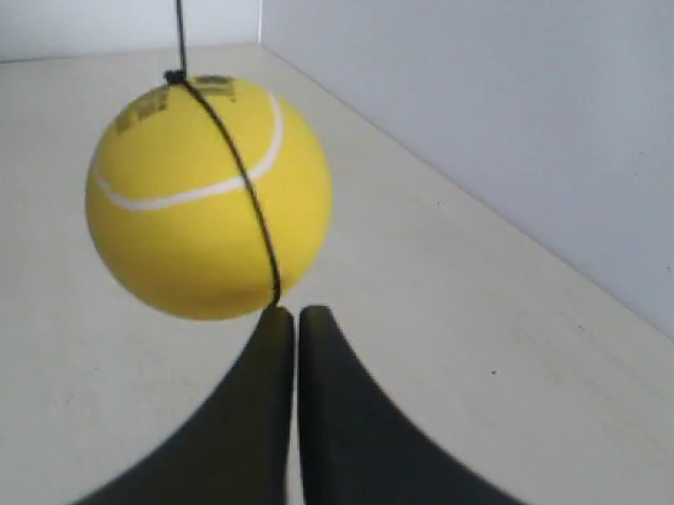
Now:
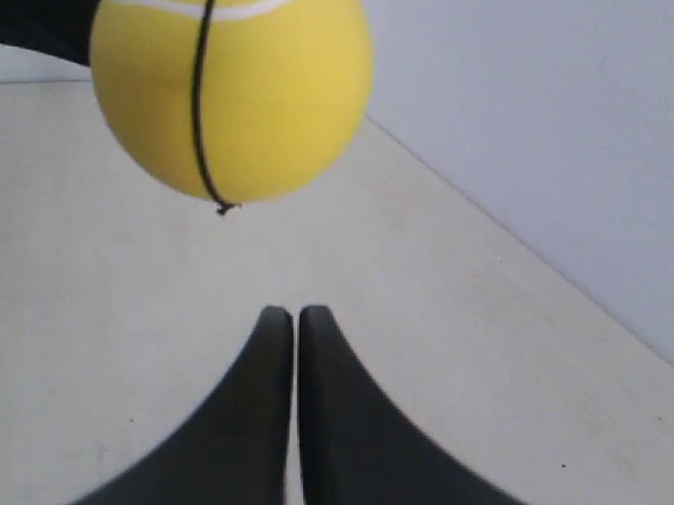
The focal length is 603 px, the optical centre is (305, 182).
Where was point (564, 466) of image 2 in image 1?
[494, 372]
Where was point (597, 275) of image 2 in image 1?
[525, 208]
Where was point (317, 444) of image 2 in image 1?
on the gripper
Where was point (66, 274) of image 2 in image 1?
[21, 245]
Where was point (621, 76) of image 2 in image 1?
[536, 20]
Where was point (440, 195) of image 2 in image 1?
[382, 149]
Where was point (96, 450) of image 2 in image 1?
[62, 397]
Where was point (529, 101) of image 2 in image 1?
[457, 51]
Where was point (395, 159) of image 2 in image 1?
[340, 118]
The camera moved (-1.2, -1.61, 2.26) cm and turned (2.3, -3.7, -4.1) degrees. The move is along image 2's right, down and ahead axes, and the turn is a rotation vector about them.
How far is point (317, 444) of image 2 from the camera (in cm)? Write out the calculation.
Same point in image 1: it moves with the camera, so can't triangulate
Depth by eye ~ 7.2 cm
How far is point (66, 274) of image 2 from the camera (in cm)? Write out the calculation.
Same point in image 1: (21, 245)
Lens distortion: small
Without the rotation = (21, 245) rotated by (-2.3, 3.7, 4.1) degrees = (62, 249)
Parallax in y = 249 - 274 = -25 px
Pixels from centre = 249 - 182 = 67 px
Depth = (focal length * move down - pixels from centre * move ahead) / parallax = (603 * (-1.61) - 67 * 2.26) / (-25) = (-970.83 - 151.42) / (-25) = -1122.25 / (-25) = 44.9 cm
